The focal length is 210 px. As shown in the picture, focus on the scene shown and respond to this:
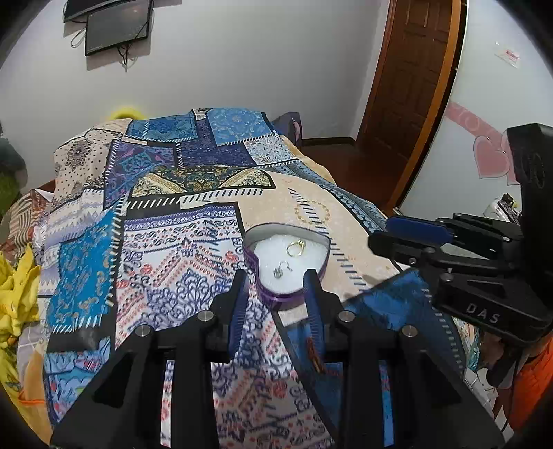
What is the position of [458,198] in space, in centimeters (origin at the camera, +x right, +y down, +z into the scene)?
(91.6, -12.2, 78.1)

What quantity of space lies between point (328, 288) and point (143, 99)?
1.389 metres

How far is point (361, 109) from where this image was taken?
1.814 metres

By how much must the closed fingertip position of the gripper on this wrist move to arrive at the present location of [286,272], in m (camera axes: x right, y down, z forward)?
(0.010, 0.018, 0.090)

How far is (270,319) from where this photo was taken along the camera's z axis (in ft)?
0.655

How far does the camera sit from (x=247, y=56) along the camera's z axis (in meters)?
1.064

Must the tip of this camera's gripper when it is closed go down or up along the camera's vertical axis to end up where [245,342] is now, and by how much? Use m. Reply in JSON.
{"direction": "down", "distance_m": 0.074}

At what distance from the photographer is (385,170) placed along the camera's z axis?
1780mm

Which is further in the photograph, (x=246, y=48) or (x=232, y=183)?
(x=246, y=48)

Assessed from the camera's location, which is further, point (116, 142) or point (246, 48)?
point (246, 48)

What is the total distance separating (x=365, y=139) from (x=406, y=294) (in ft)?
6.767

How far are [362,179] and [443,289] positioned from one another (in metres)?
1.740

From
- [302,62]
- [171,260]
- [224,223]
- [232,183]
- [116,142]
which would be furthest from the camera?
[302,62]

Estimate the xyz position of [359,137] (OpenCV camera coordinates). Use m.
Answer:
(0.854, -0.888, 1.962)

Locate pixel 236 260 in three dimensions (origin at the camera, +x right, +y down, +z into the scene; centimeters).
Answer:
(-4.9, 4.5, 25.1)

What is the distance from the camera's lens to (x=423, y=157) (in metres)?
0.922

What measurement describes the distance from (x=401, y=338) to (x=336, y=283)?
174 millimetres

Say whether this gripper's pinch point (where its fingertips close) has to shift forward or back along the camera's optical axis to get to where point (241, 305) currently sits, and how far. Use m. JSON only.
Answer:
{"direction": "back", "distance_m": 0.034}

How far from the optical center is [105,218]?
0.233 m

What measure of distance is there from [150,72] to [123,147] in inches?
34.19

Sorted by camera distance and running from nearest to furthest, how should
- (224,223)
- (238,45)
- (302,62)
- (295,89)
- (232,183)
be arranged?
1. (224,223)
2. (232,183)
3. (238,45)
4. (302,62)
5. (295,89)

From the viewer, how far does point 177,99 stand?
1062 mm

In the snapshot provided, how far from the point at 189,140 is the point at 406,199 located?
118.8cm

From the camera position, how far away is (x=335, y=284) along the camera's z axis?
0.229 meters

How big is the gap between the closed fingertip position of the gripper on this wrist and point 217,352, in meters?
0.070

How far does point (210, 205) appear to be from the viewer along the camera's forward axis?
29.1cm

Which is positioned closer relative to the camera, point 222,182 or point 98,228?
point 98,228
